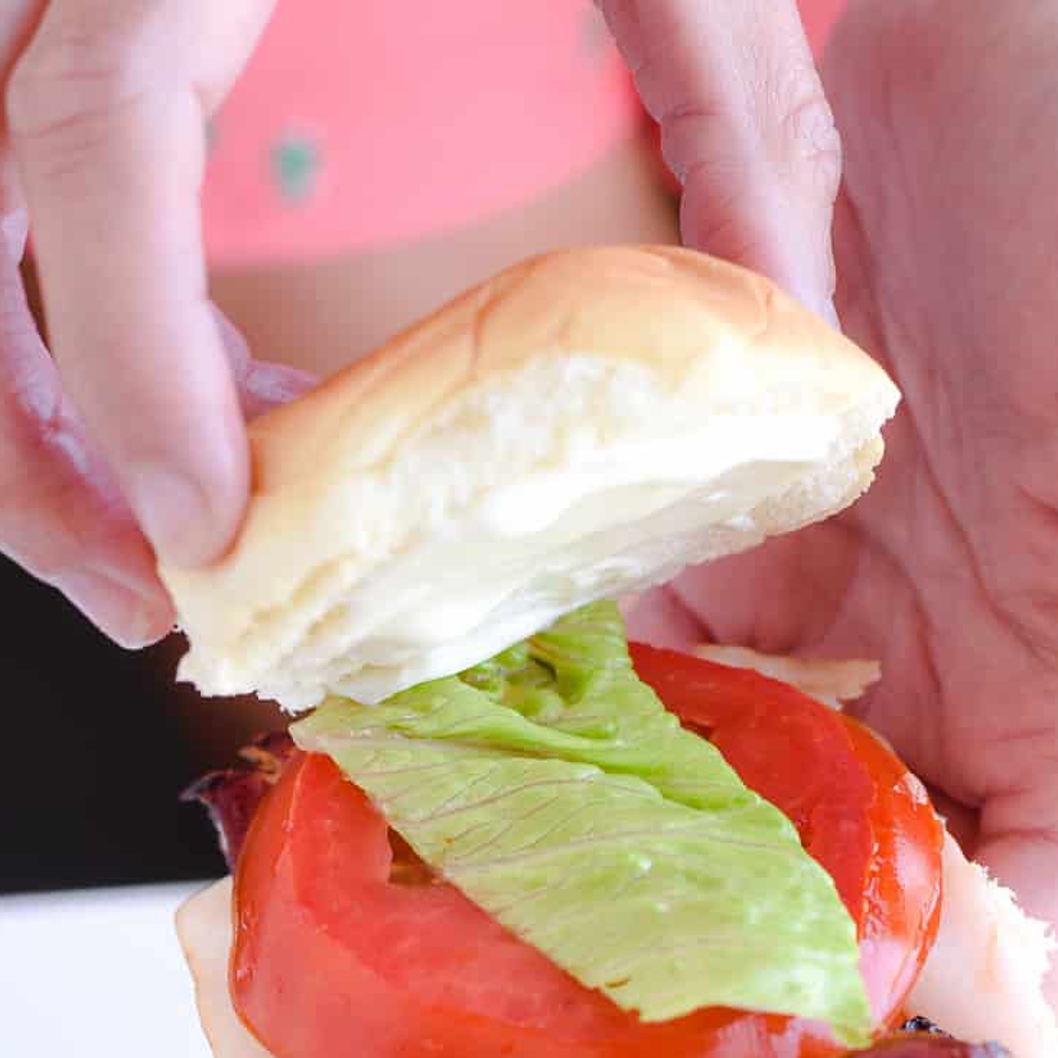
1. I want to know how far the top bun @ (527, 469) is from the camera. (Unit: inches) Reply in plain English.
It's 10.9 inches away.
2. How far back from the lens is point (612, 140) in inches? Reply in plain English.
Roughly 17.7 inches.
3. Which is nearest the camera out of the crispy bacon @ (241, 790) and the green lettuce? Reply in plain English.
The closer one is the green lettuce.
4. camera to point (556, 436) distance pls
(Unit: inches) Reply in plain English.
10.9 inches, roughly.
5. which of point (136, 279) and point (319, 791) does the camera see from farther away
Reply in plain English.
My answer is point (319, 791).
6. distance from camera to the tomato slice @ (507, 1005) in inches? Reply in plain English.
Depth: 11.3 inches.
